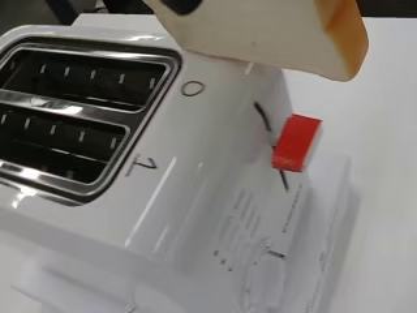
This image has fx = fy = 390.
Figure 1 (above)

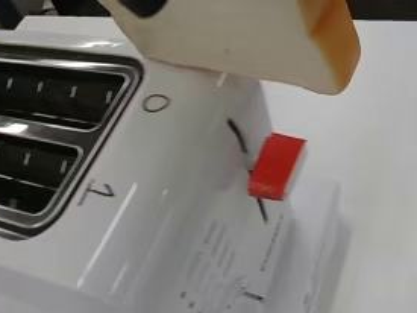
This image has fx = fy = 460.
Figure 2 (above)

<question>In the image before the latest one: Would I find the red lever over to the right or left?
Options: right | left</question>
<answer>right</answer>
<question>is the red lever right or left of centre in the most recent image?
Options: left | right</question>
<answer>right</answer>
